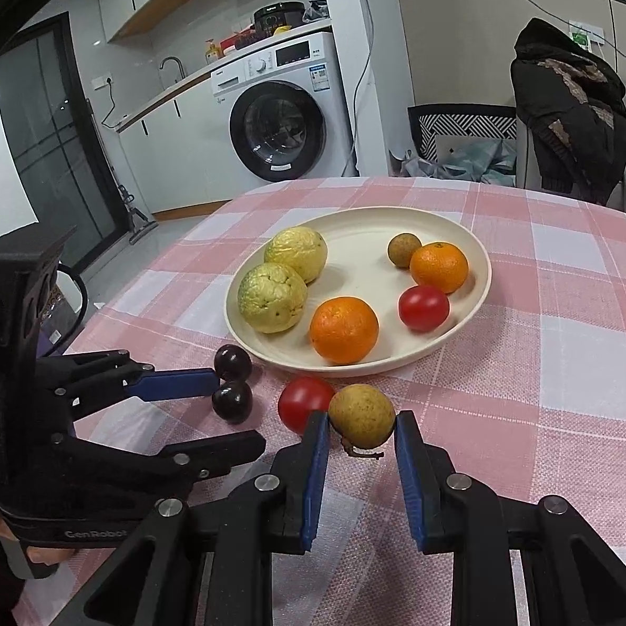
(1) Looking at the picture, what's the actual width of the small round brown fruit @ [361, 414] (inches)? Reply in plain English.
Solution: The width across the small round brown fruit @ [361, 414] works out to 1.0 inches.
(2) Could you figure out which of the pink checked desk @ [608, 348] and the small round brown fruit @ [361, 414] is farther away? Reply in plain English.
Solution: Comparing the pink checked desk @ [608, 348] with the small round brown fruit @ [361, 414], the object at greater depth is the pink checked desk.
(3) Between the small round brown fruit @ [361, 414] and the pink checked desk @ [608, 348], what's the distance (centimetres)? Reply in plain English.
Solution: Going straight from the small round brown fruit @ [361, 414] to the pink checked desk @ [608, 348] covers 17.7 centimetres.
